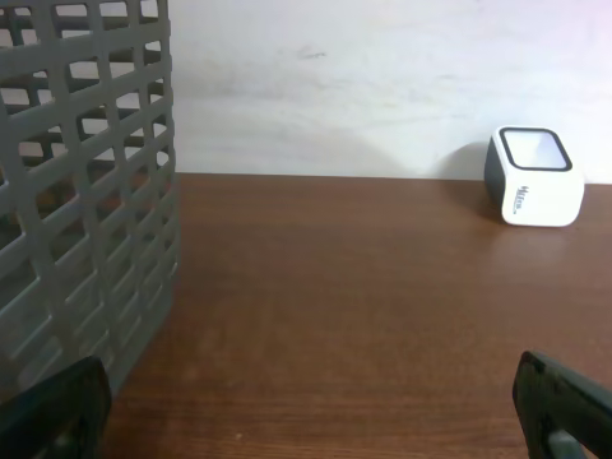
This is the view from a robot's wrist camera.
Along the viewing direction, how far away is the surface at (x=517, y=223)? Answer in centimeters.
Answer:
Roughly 49.7 cm.
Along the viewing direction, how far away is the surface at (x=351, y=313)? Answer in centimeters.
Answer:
Roughly 36.8 cm.
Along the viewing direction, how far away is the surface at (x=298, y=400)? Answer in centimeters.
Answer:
Roughly 28.9 cm.
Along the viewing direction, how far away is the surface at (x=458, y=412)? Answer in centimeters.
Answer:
Roughly 27.9 cm.
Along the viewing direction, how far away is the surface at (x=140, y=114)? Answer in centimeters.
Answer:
Roughly 26.3 cm.
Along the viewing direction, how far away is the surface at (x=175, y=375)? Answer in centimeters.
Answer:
Roughly 30.9 cm.
